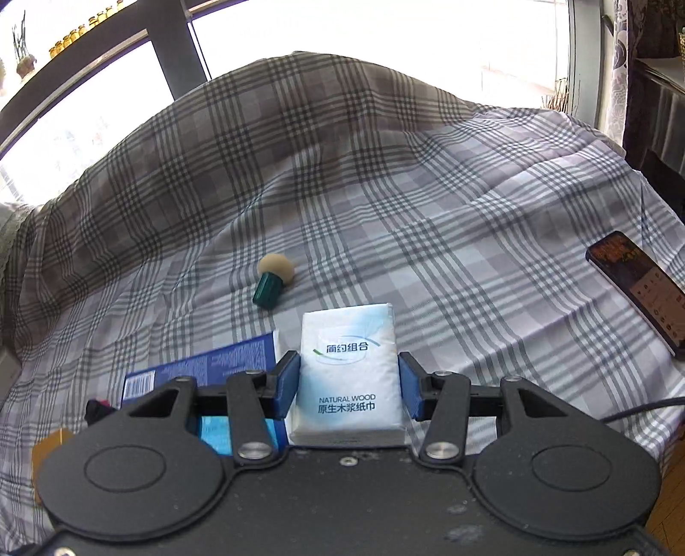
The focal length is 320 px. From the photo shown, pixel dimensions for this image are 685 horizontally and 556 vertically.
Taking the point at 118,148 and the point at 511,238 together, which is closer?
the point at 511,238

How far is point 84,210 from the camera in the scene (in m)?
0.40

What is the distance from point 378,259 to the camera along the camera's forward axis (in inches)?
13.13

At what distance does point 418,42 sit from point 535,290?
59.3 cm

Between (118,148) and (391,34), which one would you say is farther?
(391,34)

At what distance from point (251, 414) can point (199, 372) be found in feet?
0.58

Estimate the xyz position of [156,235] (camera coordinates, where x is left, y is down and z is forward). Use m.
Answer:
(0.314, -0.076, 0.446)

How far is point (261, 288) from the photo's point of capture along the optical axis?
0.32 m

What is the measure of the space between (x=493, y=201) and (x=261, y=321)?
0.29 m

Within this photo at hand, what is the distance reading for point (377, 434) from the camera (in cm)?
11.2

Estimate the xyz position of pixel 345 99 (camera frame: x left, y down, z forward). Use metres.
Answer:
(0.008, -0.272, 0.422)

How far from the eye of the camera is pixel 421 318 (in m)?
0.28

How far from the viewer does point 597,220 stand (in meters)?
0.30

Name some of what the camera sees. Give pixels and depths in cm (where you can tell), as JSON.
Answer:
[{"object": "blue tissue pack", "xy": [206, 368], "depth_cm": 21.9}, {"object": "white pocket tissue packet", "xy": [349, 377], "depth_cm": 12.9}, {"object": "beige puff", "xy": [274, 278], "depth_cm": 32.7}, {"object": "phone", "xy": [638, 287]}]

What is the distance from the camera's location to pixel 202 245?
443 mm

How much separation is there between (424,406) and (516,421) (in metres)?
0.03

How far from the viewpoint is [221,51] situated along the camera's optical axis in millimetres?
441

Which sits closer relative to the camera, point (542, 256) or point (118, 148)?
point (542, 256)
